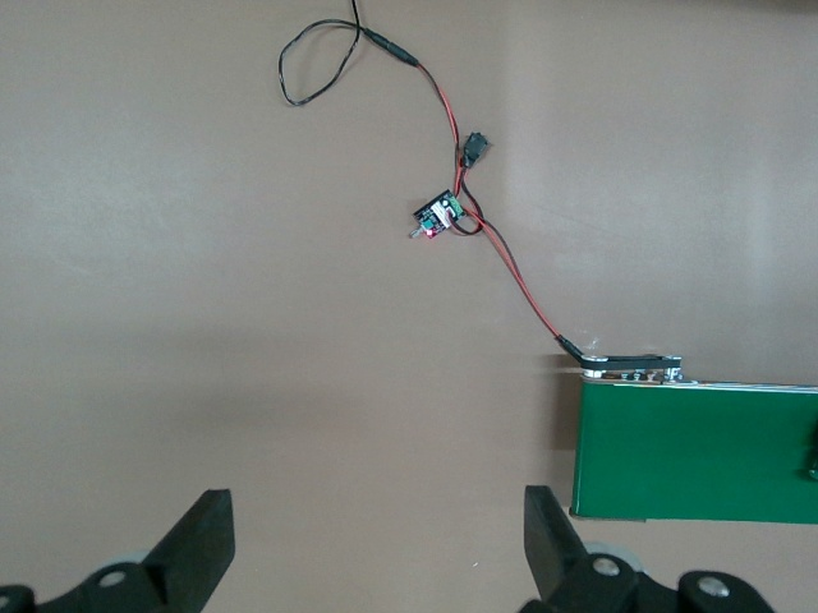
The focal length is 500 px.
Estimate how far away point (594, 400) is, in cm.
52.8
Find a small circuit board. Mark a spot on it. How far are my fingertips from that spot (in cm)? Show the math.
Where the fingertips would meet: at (382, 499), depth ≈ 16.4 cm
Small circuit board: at (436, 216), depth ≈ 56.2 cm
Ahead = object depth − fingertip depth = 56.2 − 16.4 = 39.8 cm
Right of the fingertips ≈ 3.7 cm
Down from the fingertips ≈ -17.1 cm
Total distance = √(ahead² + right² + down²) = √(39.8² + 3.7² + (-17.1)²) = 43.5 cm
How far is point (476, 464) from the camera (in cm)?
60.2
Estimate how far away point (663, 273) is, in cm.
58.3
